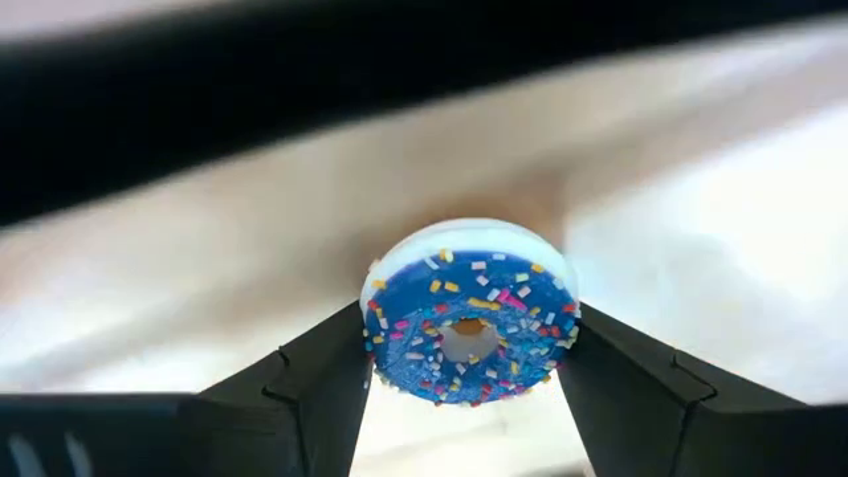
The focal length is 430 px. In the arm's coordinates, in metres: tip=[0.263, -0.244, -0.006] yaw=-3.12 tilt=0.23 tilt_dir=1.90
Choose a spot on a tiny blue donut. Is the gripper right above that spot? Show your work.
Tiny blue donut: pixel (469, 304)
Going straight down, the gripper lands at: (466, 317)
Offset right in the picture ≈ -0.003 m
Offset up in the picture ≈ 0.018 m
Picture right, in the arm's axes = (cos(yaw), sin(yaw)) = (cos(-3.12), sin(-3.12)) = (-1.000, -0.022)
Picture up, in the arm's axes = (-sin(yaw), cos(yaw)) = (0.022, -1.000)
Move = offset right · picture right + offset up · picture up = -0.003 · (-1.000, -0.022) + 0.018 · (0.022, -1.000) = (0.003, -0.018) m
Target = tip + move = (0.263, -0.244) + (0.003, -0.018) = (0.266, -0.262) m
Length of the move = √(0.003² + (-0.018)²) = 0.018 m
Lined up (within 0.02 m)? 0.018 < 0.02, so yes
